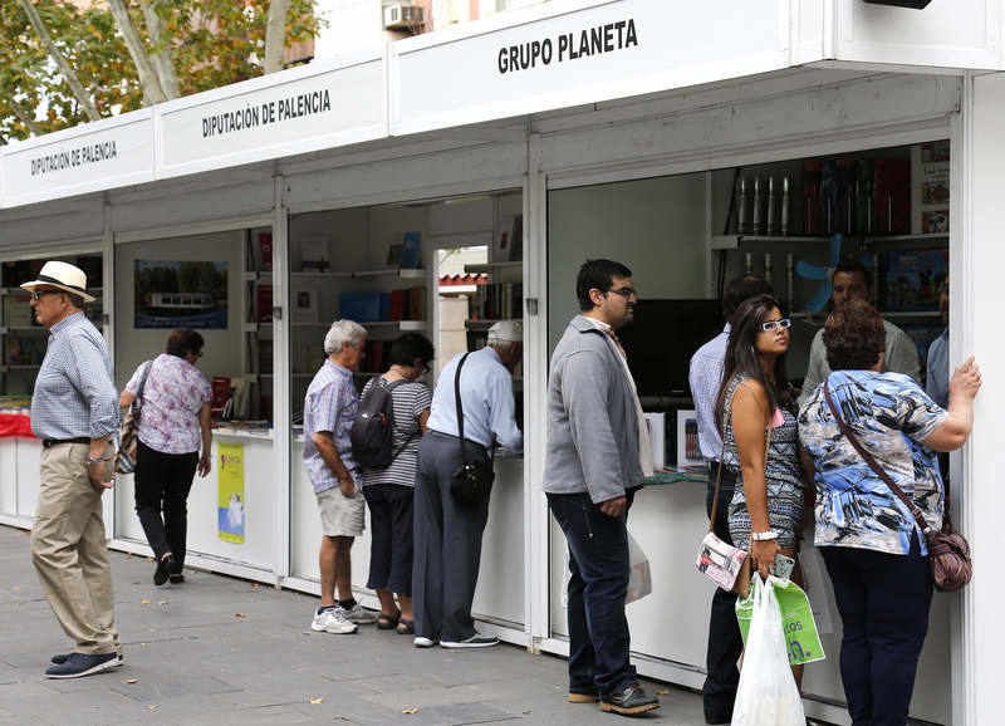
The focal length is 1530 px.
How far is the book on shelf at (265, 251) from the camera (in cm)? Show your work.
Edges: (264, 229), (265, 272)
Actual span ≈ 33.6 cm
Apparent span = √((265 − 264)² + (272 − 229)²) = 43 px
Distance = focal length × actual span / apparent span = 1530 × 33.6 / 43 = 1195.5 cm
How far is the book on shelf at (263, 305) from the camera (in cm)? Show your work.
Edges: (264, 284), (264, 322)
Actual span ≈ 30.3 cm
Apparent span = 322 − 284 = 38 px
Distance = focal length × actual span / apparent span = 1530 × 30.3 / 38 = 1220.0 cm
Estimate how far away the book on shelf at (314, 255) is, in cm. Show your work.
Edges: (314, 236), (314, 270)
Actual span ≈ 25.0 cm
Apparent span = 270 − 236 = 34 px
Distance = focal length × actual span / apparent span = 1530 × 25.0 / 34 = 1125.0 cm
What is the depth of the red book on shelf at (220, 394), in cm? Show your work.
Edges: (220, 376), (220, 416)
Actual span ≈ 31.2 cm
Apparent span = 416 − 376 = 40 px
Distance = focal length × actual span / apparent span = 1530 × 31.2 / 40 = 1193.4 cm
